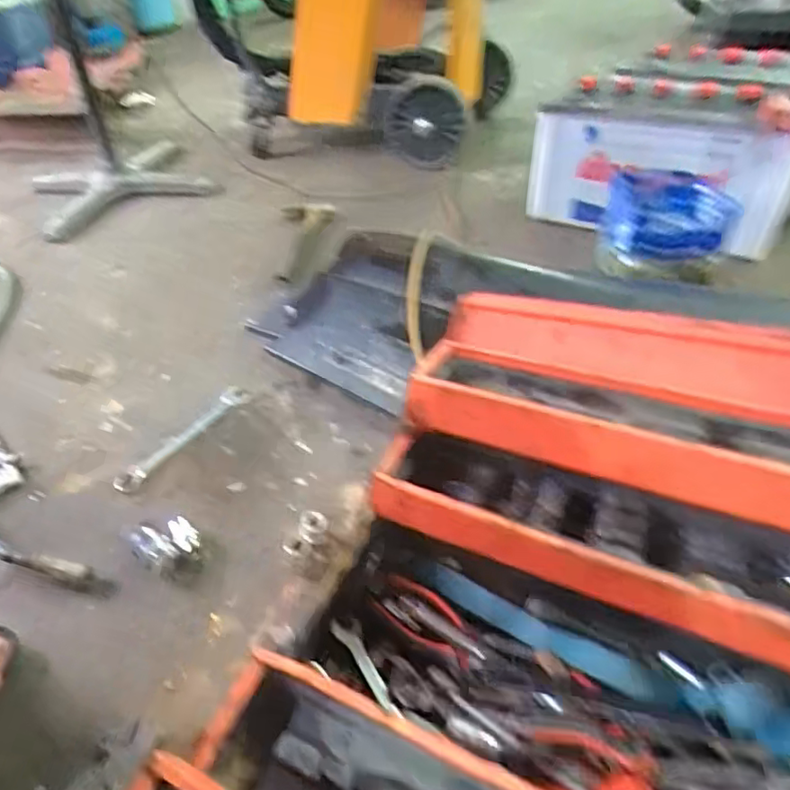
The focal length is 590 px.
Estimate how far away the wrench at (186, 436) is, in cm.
79.4
